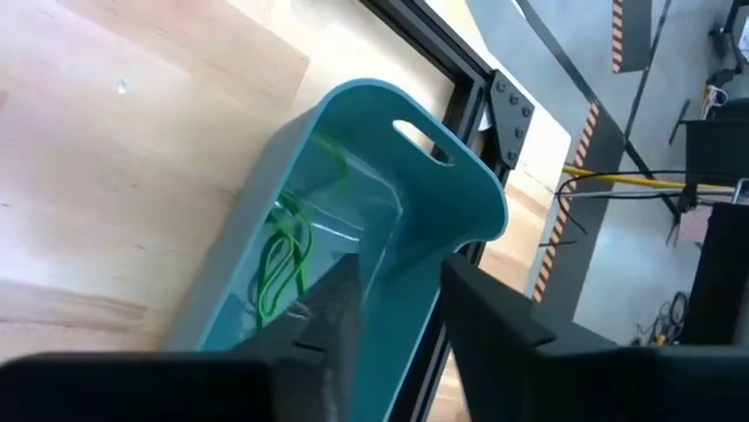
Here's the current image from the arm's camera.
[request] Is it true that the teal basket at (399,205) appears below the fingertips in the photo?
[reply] no
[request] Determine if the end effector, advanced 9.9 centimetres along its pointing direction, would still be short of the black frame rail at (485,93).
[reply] yes
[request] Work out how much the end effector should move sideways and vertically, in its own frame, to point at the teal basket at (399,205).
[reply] right by 1.0 centimetres, then down by 4.0 centimetres
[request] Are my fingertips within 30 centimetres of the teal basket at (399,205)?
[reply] yes
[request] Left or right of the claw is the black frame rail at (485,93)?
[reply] right
